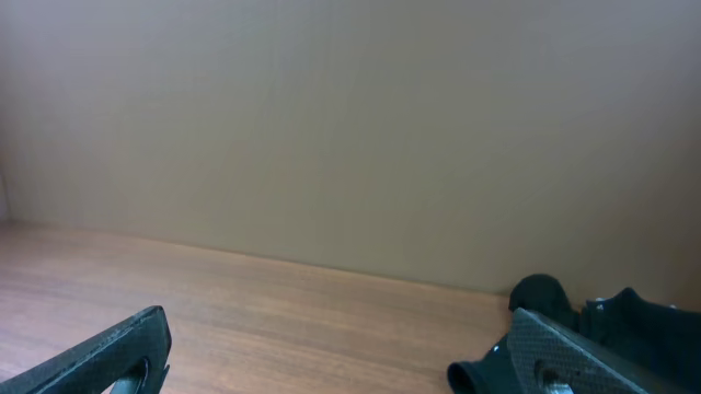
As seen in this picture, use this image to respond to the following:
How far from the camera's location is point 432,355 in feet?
1.472

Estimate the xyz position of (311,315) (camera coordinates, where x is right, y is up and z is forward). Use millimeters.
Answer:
(-52, -177, 523)

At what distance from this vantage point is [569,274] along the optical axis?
57.2cm

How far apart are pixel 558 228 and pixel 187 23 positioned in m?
0.705

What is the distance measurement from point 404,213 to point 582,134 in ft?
0.945

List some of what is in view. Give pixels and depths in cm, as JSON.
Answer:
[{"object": "black garment", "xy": [657, 324], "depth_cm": 43.5}, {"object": "plain beige wall", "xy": [351, 131], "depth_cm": 59.4}]

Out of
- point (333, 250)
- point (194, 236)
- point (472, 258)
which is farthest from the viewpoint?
point (194, 236)

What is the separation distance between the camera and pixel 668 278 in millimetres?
536

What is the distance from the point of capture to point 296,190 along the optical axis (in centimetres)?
65.4

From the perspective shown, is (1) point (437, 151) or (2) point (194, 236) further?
(2) point (194, 236)

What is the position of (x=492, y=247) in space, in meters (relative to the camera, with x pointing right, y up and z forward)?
(0.242, -0.087, 0.591)

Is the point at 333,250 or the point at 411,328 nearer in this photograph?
the point at 411,328

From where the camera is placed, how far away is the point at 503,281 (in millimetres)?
604

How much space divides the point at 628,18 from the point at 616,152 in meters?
0.176

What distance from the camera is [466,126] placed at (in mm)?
546

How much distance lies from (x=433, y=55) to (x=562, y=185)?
277 mm

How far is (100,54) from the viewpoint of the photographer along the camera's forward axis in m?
0.678

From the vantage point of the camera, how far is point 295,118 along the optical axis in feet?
2.013
